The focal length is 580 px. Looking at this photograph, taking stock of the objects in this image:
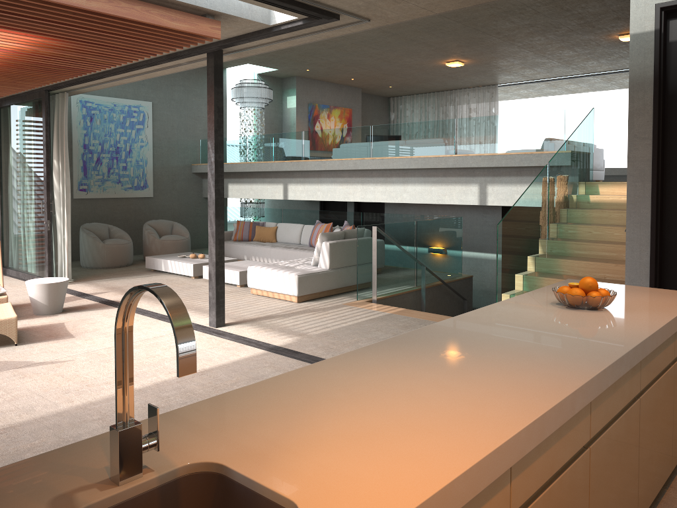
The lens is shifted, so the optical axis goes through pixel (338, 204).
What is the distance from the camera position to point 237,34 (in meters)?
5.55

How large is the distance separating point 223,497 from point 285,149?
1048cm

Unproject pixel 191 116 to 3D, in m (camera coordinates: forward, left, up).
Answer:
(13.40, 3.37, 2.02)

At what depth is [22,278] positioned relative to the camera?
9.34m

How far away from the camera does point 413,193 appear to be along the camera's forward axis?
974 centimetres

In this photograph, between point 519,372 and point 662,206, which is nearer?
point 519,372

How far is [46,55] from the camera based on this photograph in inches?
220

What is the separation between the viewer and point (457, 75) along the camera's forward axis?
49.2 feet

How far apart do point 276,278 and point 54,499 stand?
647 cm

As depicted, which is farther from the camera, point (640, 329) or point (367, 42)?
point (367, 42)

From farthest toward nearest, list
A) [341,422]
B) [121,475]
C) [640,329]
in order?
[640,329], [341,422], [121,475]

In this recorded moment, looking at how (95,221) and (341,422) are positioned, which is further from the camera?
(95,221)

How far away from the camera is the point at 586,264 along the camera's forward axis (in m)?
6.34

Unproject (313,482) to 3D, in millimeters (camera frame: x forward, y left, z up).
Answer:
(1263, 54, -600)

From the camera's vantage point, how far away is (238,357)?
5.24 m

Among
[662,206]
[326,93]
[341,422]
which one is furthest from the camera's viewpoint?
[326,93]

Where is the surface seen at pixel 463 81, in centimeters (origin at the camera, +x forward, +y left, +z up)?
(1587, -340, 336)

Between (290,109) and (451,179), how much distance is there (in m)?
7.08

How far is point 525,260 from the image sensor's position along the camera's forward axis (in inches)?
256

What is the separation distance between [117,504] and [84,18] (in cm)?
404

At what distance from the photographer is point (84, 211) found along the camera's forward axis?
1160cm

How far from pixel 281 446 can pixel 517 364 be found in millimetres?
1010

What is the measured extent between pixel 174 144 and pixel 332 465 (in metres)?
12.5
